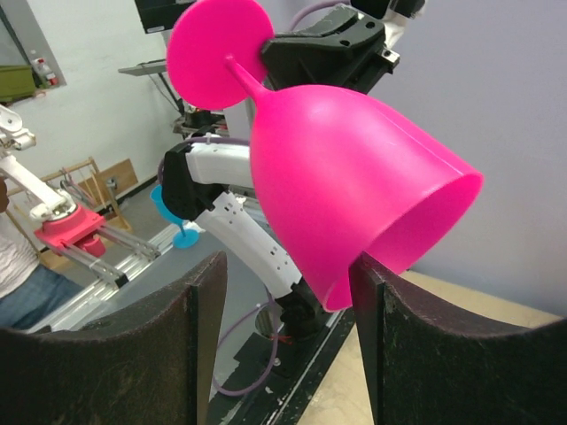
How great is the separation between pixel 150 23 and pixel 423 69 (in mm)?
900

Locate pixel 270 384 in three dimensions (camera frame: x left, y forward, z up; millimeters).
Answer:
(33, 609, -295)

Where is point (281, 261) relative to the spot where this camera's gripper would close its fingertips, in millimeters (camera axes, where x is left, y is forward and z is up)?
(12, 431, -58)

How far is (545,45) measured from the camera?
0.474m

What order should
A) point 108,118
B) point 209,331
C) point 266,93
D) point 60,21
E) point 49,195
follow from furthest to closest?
point 108,118
point 60,21
point 49,195
point 266,93
point 209,331

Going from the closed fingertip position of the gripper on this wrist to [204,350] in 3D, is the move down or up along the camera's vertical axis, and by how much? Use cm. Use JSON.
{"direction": "down", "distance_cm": 2.6}

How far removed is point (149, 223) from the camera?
2.638 meters

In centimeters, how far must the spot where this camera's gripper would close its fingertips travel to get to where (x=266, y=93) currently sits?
8.5

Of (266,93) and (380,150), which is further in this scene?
(266,93)

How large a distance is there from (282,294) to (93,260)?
61.5 centimetres

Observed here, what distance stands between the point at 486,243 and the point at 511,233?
5.1 centimetres

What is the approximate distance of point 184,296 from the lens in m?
0.094

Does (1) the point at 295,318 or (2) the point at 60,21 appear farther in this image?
(2) the point at 60,21

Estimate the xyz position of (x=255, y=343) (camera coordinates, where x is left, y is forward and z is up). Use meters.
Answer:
(0.066, 0.678, -0.246)

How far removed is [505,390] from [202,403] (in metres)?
0.089

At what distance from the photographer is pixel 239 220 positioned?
0.558 meters

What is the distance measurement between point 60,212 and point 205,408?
1098mm

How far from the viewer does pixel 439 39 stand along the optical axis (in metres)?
0.541

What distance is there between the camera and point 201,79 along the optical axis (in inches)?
8.45

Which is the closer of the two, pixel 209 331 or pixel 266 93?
pixel 209 331

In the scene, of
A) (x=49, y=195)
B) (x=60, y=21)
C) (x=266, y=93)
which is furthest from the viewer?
(x=60, y=21)

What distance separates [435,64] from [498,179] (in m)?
0.227

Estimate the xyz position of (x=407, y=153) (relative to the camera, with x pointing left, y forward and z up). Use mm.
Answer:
(-41, 121, 22)

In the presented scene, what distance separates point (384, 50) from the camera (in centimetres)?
29.3

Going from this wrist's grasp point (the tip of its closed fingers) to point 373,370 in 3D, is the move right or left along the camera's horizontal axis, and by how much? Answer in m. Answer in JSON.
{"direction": "right", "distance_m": 0.027}

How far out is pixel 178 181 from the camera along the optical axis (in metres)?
0.502

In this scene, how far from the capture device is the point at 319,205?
4.88 inches
